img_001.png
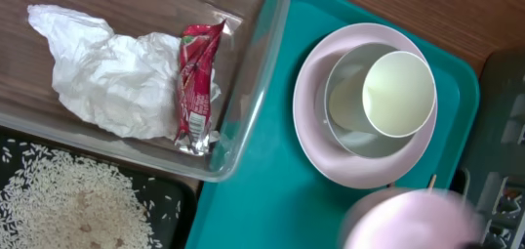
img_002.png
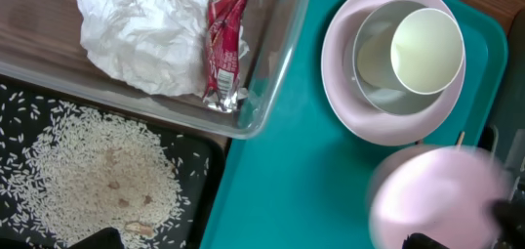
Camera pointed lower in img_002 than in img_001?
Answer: Yes.
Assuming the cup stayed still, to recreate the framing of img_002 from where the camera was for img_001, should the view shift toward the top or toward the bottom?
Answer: Toward the bottom.
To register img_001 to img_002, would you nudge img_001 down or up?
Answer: Up.
